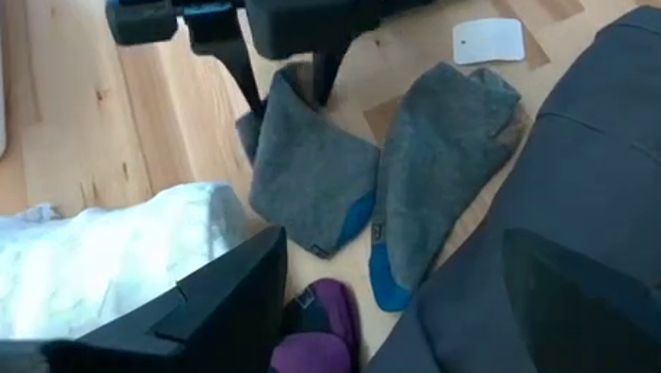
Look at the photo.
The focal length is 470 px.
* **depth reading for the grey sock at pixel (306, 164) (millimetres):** 303
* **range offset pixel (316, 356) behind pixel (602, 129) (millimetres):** 33
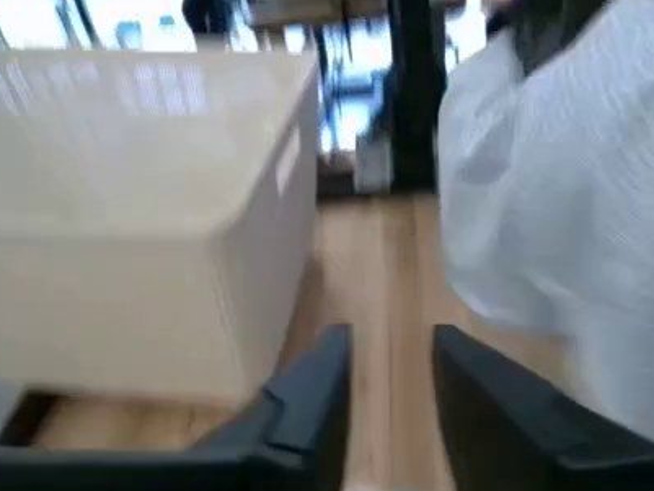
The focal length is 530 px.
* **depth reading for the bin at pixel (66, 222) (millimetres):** 330
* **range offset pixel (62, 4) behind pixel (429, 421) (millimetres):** 3311
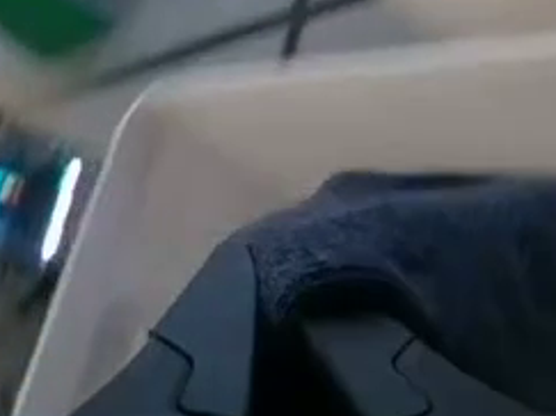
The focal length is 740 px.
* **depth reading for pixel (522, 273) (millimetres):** 125
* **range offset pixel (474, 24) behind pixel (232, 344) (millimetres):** 385
